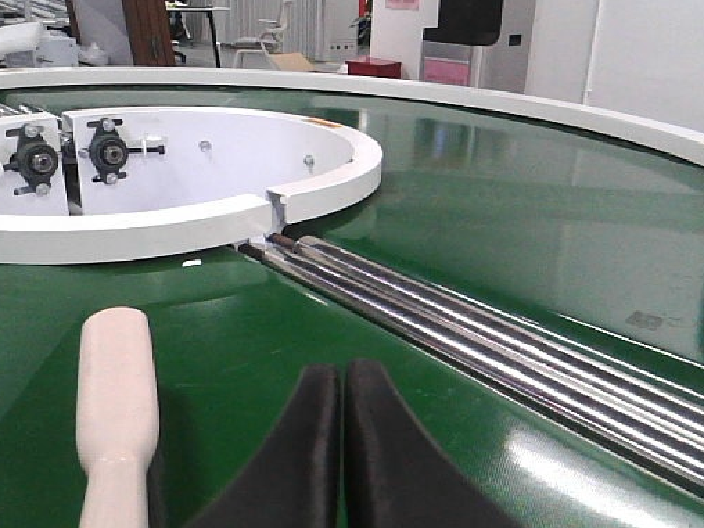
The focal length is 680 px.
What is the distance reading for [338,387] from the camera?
0.357 feet

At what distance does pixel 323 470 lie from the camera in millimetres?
85

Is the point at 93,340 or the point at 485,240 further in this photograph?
the point at 485,240

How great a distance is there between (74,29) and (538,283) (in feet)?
7.09

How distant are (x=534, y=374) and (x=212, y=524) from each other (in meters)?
0.43

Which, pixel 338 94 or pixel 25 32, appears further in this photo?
pixel 25 32

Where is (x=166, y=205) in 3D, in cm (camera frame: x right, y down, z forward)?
(-31.4, -9.9, 116.1)

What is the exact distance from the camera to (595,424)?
0.43 m

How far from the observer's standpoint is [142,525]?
24.1 cm

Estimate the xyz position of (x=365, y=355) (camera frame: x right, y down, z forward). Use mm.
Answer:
(10, 66, 495)

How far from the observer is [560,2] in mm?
3474

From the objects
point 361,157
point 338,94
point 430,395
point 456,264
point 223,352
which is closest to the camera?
point 430,395

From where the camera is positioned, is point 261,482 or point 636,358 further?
point 636,358

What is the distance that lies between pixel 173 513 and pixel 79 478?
0.06m

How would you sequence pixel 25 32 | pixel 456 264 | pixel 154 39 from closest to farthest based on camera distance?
pixel 456 264
pixel 25 32
pixel 154 39

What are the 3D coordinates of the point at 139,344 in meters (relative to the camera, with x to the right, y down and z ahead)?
(-0.119, 0.045, 0.385)

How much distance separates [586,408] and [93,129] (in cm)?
89.7

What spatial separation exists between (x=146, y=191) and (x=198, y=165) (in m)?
0.10

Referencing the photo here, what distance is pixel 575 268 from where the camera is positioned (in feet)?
2.18

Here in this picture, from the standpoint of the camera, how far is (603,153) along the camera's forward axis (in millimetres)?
1113

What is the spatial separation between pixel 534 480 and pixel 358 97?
1.30 meters

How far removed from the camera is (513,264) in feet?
2.20

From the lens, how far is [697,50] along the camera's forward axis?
10.285ft
